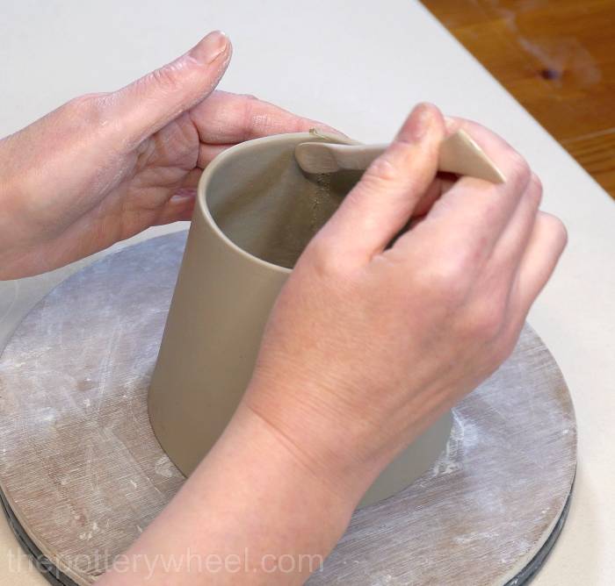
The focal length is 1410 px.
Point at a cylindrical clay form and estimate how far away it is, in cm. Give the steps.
Pixel: (242, 298)
Endpoints: (187, 475), (250, 140)
Apparent span = √((250 - 187)² + (475 - 140)²) = 341 px
True span ≈ 12.5 cm
Distance from the camera = focal length · true span / apparent span = 1410 · 12.5 / 341 = 51.7 cm
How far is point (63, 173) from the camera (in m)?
0.55
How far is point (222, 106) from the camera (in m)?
0.58
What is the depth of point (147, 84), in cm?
54.4
